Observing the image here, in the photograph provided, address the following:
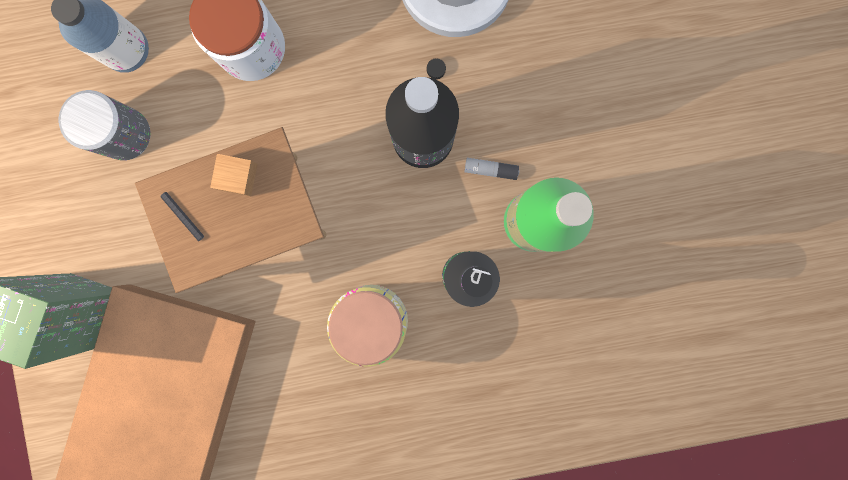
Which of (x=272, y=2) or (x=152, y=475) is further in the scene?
(x=272, y=2)

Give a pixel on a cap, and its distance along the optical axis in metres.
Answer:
[436,68], 1.077 metres

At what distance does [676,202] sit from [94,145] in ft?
2.255

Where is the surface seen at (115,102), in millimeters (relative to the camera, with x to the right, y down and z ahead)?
(-346, -154, 988)

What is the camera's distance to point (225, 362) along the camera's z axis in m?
1.024

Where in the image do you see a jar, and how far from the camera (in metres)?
(238, 36), 0.950 metres

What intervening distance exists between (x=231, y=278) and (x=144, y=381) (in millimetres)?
159

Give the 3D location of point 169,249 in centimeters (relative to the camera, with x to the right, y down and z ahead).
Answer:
(-27.3, 1.0, 94.3)

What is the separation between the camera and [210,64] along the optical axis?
109.2 centimetres

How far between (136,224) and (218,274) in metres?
0.208

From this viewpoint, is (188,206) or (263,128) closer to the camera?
(188,206)

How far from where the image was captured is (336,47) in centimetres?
109.2

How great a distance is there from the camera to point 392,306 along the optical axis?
97.5cm

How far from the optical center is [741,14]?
1091mm

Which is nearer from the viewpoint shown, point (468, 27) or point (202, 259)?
point (202, 259)

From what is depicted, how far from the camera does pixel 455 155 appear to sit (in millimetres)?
1089

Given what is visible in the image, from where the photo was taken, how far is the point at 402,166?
42.89 inches

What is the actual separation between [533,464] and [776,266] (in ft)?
1.268

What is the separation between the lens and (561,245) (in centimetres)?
88.7
